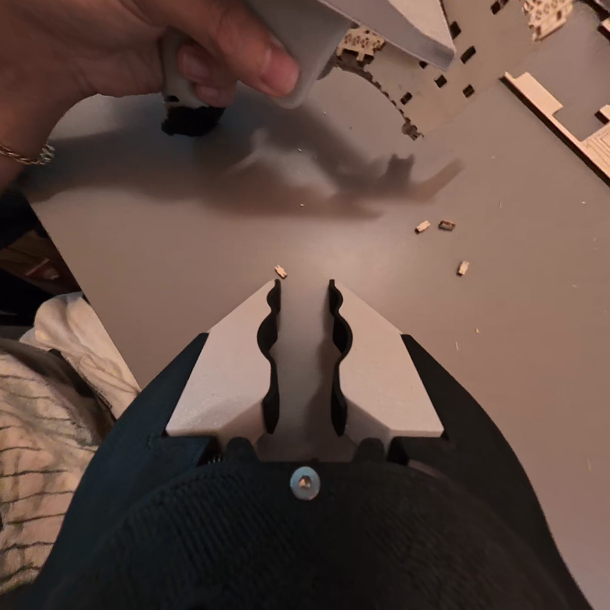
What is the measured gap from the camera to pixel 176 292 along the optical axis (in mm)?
163

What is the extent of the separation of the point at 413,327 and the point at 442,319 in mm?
18

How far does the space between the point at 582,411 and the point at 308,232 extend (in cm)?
18.4

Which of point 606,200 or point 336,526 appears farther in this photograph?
point 606,200

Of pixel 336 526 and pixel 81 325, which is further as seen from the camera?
pixel 81 325

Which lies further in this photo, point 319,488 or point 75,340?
point 75,340

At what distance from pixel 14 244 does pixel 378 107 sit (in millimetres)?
992

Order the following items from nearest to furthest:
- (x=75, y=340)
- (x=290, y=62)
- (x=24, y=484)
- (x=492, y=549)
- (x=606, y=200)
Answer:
(x=492, y=549) < (x=290, y=62) < (x=24, y=484) < (x=606, y=200) < (x=75, y=340)

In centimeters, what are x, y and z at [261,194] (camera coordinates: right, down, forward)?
(-2.9, -7.4, 17.1)

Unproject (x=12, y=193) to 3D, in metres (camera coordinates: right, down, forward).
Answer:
(-0.245, -0.094, 0.215)

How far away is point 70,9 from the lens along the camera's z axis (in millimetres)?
102

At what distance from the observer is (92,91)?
141 millimetres

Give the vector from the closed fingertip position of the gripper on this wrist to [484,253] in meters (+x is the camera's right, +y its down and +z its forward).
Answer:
(0.110, -0.017, 0.005)

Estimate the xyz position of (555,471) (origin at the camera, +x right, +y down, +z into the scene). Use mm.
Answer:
(133, 88, 136)

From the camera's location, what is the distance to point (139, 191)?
17.5 cm

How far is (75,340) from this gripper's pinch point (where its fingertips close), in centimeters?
22.5

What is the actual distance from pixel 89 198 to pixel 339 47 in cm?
18.0

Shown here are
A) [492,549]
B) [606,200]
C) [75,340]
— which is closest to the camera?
[492,549]

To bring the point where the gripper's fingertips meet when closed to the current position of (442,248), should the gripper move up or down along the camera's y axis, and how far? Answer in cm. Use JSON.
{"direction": "up", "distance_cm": 2.1}

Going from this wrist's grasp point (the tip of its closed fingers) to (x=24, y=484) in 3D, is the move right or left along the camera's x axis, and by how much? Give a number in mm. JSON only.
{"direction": "left", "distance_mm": 140}

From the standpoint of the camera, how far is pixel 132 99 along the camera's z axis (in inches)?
7.43

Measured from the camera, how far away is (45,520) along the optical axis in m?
0.131

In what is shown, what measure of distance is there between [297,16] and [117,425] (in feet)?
0.485

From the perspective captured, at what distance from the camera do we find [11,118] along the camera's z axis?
0.458ft

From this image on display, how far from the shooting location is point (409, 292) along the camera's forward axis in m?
0.156

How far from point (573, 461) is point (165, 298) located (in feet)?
0.817

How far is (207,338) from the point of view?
91mm
